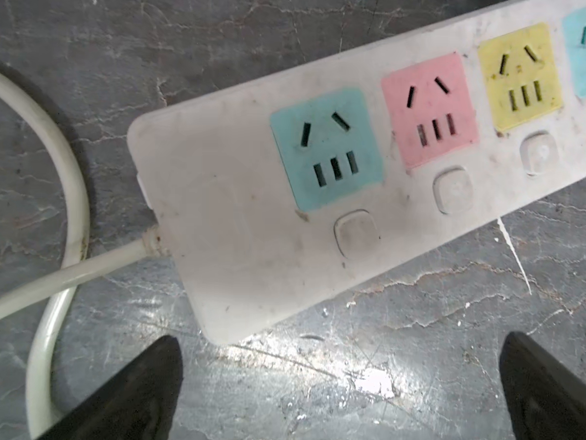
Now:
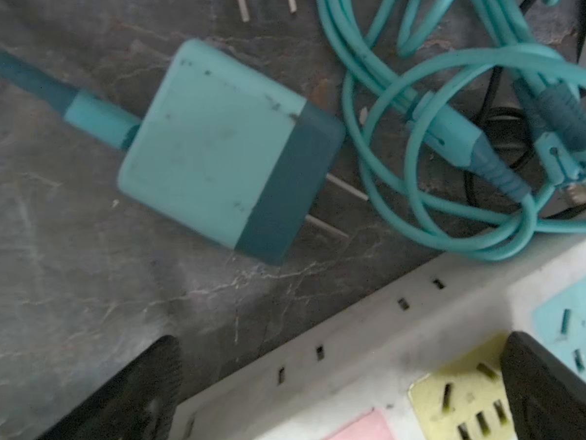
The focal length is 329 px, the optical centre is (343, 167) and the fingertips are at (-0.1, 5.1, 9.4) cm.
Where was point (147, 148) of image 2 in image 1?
out of view
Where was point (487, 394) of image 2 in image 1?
[529, 72]
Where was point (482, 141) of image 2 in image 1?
out of view
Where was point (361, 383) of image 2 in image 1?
[449, 31]
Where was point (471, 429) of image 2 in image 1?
[517, 97]
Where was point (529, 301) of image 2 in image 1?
[561, 6]
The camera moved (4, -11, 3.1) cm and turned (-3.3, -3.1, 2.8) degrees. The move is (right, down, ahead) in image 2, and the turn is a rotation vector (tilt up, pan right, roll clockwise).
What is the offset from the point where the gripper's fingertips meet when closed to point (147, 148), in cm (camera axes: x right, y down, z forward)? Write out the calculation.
Match in image 1: out of view, so can't triangulate
Depth by eye: about 7.8 cm
Right of the camera = (x - centre x) * depth / focal length = (147 - 343) * 7.8 / 329 = -4.6 cm
Down from the camera = (y - centre y) * depth / focal length = (148 - 167) * 7.8 / 329 = -0.5 cm
From the fingertips = (right, down, depth) - fingertips = (-4.6, -0.5, 7.8) - (-0.1, 5.1, 9.4) = (-4.5, -5.6, -1.6) cm
Between the fingers? no
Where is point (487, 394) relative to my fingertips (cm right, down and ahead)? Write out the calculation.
Match in image 1: (529, 72)
Lens distortion: small
Without the rotation = (529, 72) rotated by (3.3, 3.1, -2.8) degrees = (552, 38)
Disparity in y = 38 - 394 = -356 px
Pixels from centre = 38 - 167 = -129 px
Depth = (focal length * move down - pixels from centre * move ahead) / disparity = (329 * (-11) - (-129) * 3.1) / (-356) = (-3619 - (-399.9)) / (-356) = -3219.1 / (-356) = 9.0 cm
Right of the camera: about 4.0 cm
Down from the camera: about 5.8 cm
From the fingertips = (right, down, depth) - fingertips = (4.0, 5.8, 9.0) - (-0.1, 5.1, 9.4) = (4.1, 0.7, -0.4) cm
Between the fingers? maybe
